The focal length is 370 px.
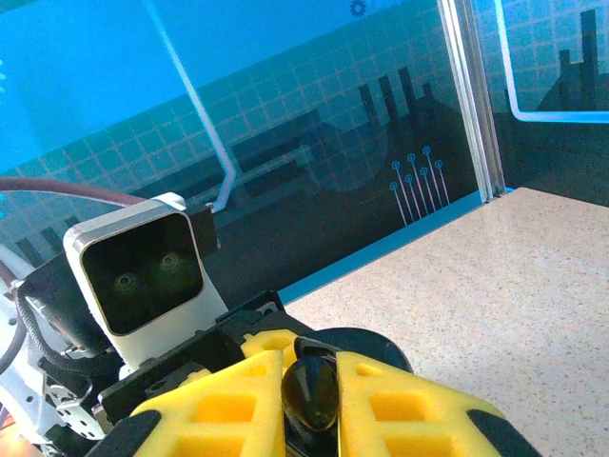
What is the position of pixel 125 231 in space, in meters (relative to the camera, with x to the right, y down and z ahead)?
(-0.065, 0.000, 0.133)

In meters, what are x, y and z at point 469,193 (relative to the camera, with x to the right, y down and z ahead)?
(0.369, -0.087, 0.836)

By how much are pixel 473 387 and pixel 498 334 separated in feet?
0.278

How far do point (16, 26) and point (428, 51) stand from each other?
68.7 centimetres

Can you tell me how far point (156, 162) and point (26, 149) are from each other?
0.196 m

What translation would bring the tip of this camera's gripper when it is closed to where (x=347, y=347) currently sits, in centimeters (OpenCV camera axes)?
(1.1, -0.2, 1.4)

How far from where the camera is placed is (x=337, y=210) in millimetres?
763

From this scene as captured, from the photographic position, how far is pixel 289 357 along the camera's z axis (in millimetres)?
136

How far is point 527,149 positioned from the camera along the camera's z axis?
0.705 metres

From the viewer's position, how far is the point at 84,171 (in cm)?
62.1

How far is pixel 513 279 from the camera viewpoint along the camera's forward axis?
53.2 cm

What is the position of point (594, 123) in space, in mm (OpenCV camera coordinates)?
(438, -166, 560)

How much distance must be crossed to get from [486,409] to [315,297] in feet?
2.071

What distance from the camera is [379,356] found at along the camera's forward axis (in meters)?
0.101

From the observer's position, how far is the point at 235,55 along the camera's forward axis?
2.070ft

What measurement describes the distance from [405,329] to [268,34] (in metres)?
0.530

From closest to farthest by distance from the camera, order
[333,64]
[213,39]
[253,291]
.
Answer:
[213,39], [333,64], [253,291]

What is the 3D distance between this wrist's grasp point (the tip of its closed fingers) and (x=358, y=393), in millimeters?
26

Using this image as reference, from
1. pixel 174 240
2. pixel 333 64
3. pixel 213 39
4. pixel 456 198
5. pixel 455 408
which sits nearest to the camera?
pixel 455 408

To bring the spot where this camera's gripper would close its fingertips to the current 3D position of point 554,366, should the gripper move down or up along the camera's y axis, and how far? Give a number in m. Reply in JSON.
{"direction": "down", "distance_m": 0.108}

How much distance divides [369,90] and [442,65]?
163 mm

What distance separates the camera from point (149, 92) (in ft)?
2.013

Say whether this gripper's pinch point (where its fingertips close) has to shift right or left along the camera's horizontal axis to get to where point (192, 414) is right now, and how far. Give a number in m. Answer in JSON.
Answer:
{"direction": "left", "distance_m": 0.021}

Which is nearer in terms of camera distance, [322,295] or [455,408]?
[455,408]

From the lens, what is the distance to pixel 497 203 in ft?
2.417

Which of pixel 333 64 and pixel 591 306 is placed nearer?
pixel 591 306

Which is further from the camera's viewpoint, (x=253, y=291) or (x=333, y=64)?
(x=253, y=291)
